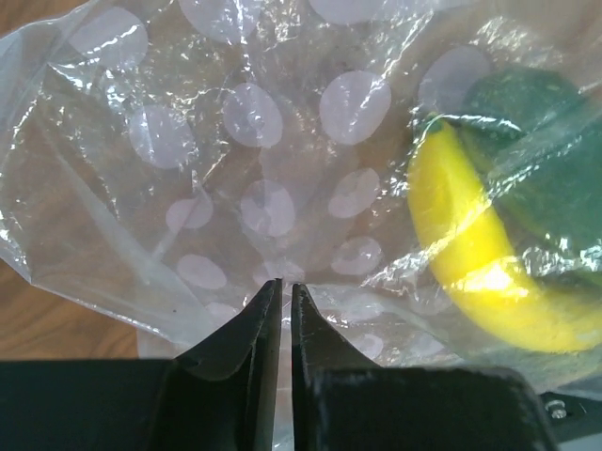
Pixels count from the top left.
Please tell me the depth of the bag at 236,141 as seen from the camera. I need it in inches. It's 6.0 in away.
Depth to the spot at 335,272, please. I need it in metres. Around 0.186 m.
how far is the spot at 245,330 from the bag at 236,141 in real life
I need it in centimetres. Roughly 8.7 cm.
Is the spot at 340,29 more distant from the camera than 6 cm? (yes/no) Yes
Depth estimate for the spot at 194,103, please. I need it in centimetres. 14.4 cm or so.
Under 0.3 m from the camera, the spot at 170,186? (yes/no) Yes
